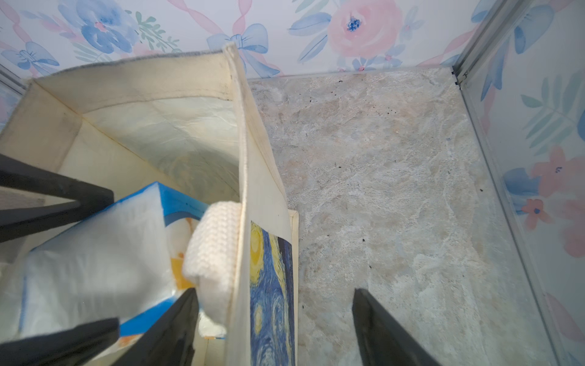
**Question:** Depth of the bare bench at pixel (395, 190) from the viewer?
**Answer:** 368 millimetres

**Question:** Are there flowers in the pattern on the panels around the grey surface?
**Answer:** Yes, there are flowers.

**Question:** Need depth of the point at (380, 141) from the camera.
**Answer:** 410 millimetres

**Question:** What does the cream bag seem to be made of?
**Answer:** Fabric, probably canvas

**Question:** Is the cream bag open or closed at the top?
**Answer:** The cream bag is open at the top.

